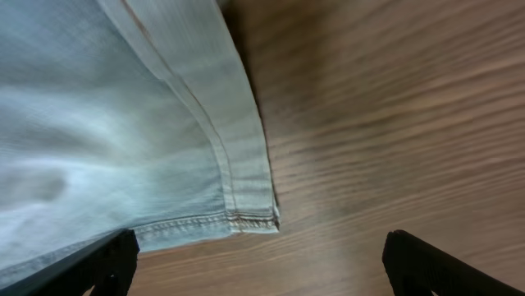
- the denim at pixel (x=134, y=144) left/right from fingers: left: 0.081 m
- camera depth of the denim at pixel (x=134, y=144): 0.170 m
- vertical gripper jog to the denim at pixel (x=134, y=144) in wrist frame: up: 0.002 m
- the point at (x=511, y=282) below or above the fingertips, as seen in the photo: below
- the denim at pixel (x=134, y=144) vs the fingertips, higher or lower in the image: higher
